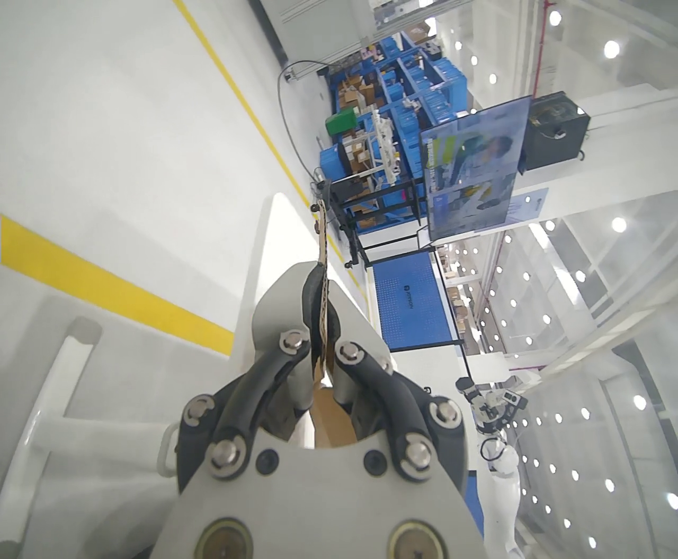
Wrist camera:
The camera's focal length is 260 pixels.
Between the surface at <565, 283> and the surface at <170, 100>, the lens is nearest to the surface at <170, 100>.
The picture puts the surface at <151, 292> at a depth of 30 inches.
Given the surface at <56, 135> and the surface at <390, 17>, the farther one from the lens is the surface at <390, 17>.
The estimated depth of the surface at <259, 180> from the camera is 62 inches.
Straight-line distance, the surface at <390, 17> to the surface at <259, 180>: 102 inches.
